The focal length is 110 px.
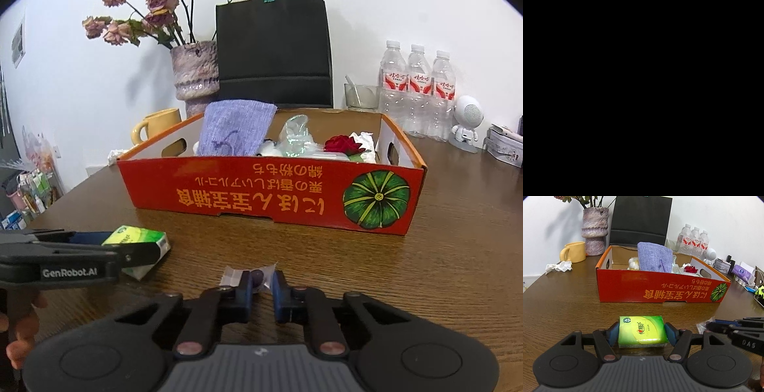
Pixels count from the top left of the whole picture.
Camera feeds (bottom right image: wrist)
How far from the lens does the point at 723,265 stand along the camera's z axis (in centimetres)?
60.8

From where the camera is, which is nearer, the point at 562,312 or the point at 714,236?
the point at 562,312

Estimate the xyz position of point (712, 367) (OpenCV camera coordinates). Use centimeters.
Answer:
(3.7, 3.8, 4.3)

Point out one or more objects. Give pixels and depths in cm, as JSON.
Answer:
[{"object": "green tissue pack", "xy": [642, 331], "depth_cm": 14.3}, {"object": "purple vase", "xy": [595, 230], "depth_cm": 40.5}, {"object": "yellow mug", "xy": [574, 252], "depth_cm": 36.2}, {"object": "red cardboard box", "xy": [658, 289], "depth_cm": 21.3}, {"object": "purple cloth pouch", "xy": [654, 258], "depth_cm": 23.6}, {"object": "crumpled white tissue", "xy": [559, 266], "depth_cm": 30.6}]

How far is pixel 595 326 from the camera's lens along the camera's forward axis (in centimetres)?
16.5

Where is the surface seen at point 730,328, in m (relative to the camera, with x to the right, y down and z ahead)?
(0.150, 0.053, 0.145)

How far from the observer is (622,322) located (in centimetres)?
15.0

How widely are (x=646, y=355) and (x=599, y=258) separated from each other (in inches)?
17.76

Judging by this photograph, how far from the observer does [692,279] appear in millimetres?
209

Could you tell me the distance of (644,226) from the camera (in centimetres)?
42.9

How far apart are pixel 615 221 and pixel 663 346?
19.44 inches

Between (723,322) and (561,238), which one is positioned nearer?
(723,322)

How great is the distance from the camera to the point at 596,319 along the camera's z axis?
0.581 feet

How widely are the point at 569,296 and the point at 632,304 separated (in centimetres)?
14.4

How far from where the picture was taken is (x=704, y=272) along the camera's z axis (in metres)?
0.354

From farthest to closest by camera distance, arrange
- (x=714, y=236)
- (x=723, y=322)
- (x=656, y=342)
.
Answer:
(x=714, y=236)
(x=723, y=322)
(x=656, y=342)

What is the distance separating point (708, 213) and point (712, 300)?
617mm

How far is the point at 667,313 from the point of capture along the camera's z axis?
21.5 cm
